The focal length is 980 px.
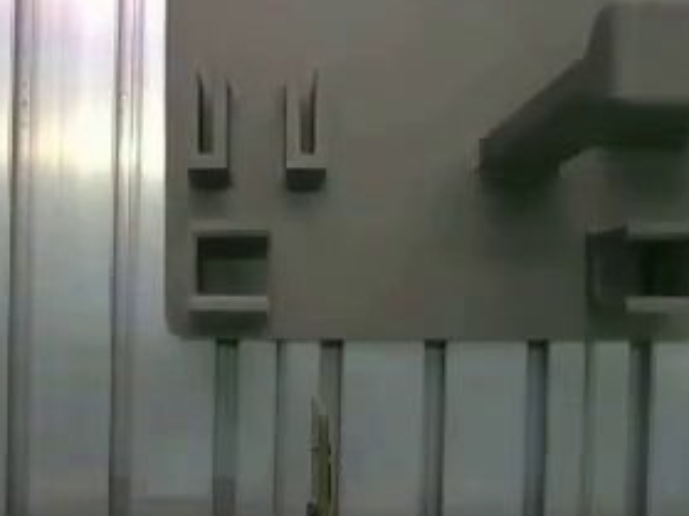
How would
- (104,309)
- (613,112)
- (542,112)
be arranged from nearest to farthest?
1. (613,112)
2. (542,112)
3. (104,309)

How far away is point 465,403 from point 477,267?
2.04 inches

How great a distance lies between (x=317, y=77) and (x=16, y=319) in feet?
0.474

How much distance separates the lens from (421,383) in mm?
375

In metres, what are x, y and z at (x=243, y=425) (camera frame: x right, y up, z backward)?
(-0.039, -0.064, -0.369)

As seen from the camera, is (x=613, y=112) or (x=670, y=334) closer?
(x=613, y=112)

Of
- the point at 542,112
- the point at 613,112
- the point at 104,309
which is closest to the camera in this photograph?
the point at 613,112

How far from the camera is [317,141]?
35.0 centimetres

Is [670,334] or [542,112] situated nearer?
[542,112]

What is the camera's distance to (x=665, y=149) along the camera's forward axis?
0.382 m

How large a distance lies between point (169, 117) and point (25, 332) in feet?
0.321

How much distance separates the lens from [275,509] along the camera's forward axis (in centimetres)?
36.6

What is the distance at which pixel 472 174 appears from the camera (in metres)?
0.376

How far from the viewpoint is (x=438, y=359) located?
378 mm

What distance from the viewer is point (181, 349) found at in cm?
36.9

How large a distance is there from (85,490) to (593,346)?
0.663 feet

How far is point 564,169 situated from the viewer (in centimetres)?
37.9

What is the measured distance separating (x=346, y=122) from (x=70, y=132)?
0.345 feet

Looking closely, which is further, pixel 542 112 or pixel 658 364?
pixel 658 364

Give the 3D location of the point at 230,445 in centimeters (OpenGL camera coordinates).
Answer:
(-4.3, -7.2, -36.8)

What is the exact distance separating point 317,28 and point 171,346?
0.131 meters

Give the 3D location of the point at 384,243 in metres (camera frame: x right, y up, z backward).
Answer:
(0.014, 0.005, -0.372)

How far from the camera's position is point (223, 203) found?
0.367 m
